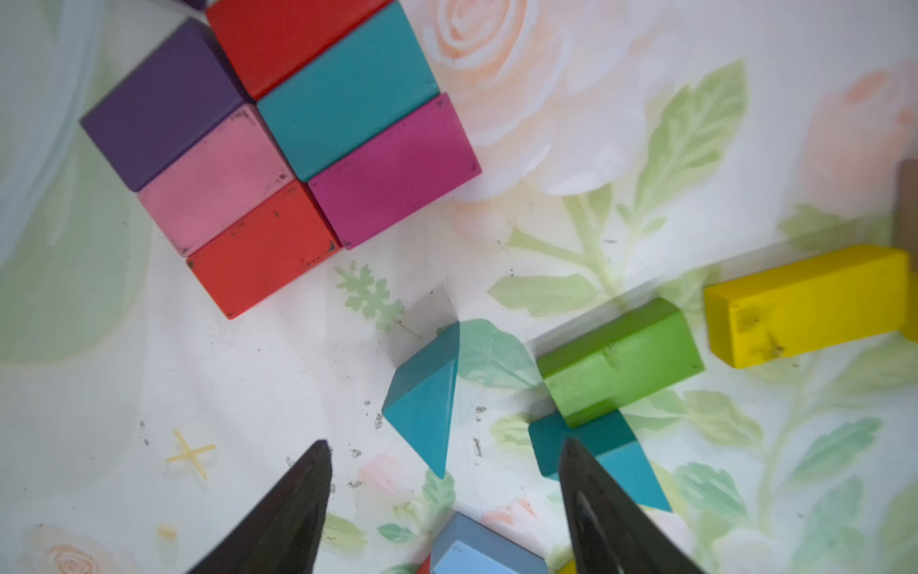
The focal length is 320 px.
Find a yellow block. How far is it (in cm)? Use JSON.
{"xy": [810, 303], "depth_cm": 12.1}
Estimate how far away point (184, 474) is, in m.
0.18
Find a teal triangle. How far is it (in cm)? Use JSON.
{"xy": [427, 402], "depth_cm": 12.6}
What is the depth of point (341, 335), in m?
0.15
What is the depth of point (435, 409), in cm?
12.7
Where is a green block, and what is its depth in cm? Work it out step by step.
Position in the image: (621, 362)
Endpoints: (549, 393), (690, 330)
Size in pixels = √((690 − 549)² + (393 − 330)²) = 154 px
Actual size ≈ 6.0 cm
Distance from the camera = focal length × actual size / size in pixels = 320 × 6.0 / 154 = 12.5 cm
